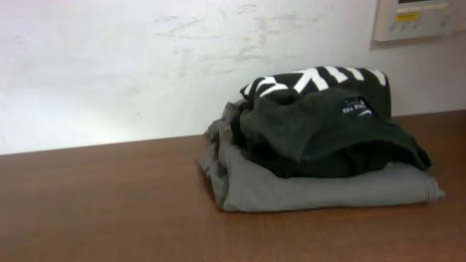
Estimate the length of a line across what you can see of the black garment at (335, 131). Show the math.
Real span ≈ 22.1 cm
Edge pixels: (233, 131), (404, 131)
Span in the image = 404 − 233 = 171 px
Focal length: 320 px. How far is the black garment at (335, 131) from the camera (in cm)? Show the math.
Depth = focal length × real span / span in the image = 320 × 22.1 / 171 = 41.4 cm
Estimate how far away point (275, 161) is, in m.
0.398
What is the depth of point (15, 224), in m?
0.420
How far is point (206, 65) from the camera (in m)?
0.556
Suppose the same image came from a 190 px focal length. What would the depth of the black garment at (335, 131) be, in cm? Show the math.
Depth = focal length × real span / span in the image = 190 × 22.1 / 171 = 24.6 cm
